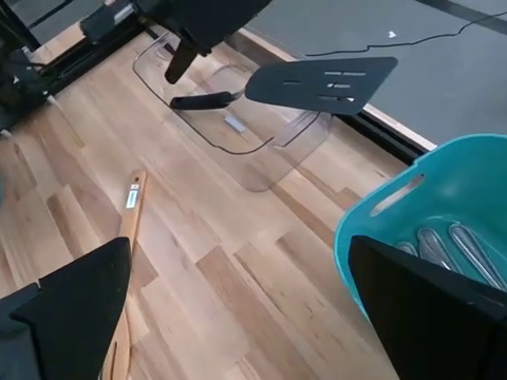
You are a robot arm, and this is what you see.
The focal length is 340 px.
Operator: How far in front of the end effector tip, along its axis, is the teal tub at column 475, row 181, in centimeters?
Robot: ~20.7 centimeters
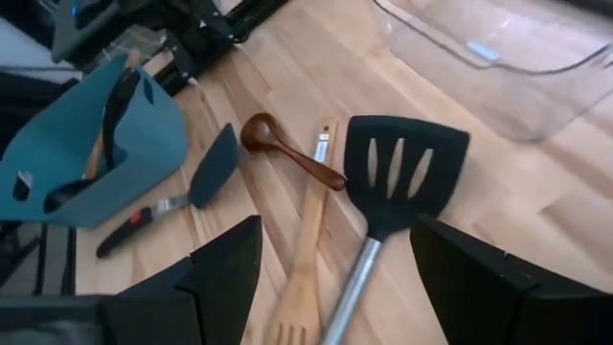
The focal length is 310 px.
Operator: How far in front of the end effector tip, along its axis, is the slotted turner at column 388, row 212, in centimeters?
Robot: ~17.4 centimeters
